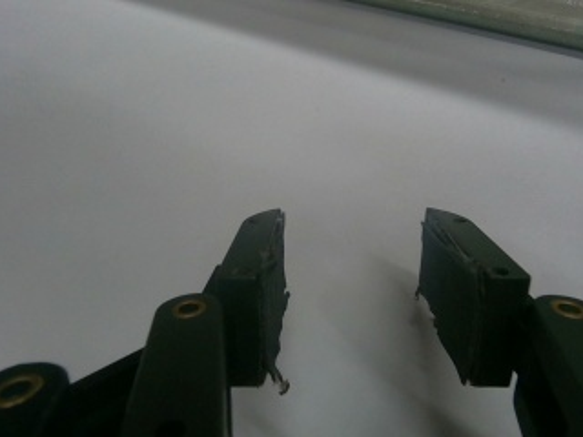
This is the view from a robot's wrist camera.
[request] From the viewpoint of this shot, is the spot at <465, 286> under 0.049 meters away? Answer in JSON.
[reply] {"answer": false}
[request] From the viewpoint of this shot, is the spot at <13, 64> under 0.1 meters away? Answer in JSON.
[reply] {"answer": false}
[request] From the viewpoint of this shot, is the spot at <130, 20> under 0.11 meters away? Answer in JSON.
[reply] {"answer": false}
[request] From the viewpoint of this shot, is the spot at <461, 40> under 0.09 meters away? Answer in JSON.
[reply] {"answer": false}
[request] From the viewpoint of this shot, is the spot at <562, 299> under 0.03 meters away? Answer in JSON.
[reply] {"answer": false}
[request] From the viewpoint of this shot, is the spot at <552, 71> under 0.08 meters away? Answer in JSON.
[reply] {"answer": false}
